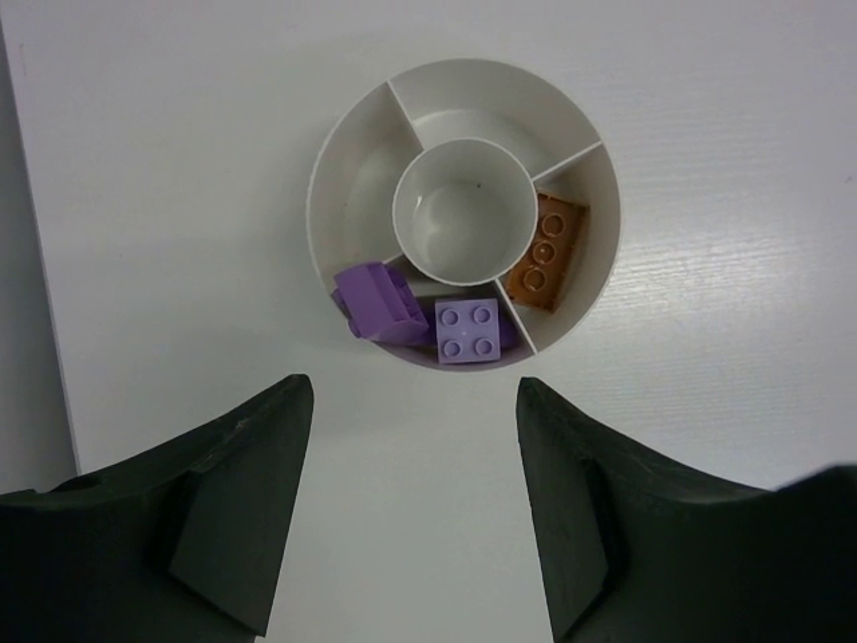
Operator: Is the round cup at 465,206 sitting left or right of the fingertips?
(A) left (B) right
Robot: (B)
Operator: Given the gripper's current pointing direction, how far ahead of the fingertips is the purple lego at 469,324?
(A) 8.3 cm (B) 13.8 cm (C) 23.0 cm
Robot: (A)
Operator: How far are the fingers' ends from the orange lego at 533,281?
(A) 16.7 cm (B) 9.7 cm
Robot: (A)
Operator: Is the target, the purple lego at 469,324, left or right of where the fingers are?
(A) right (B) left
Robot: (A)
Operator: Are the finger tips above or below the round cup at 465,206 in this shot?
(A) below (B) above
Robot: (A)
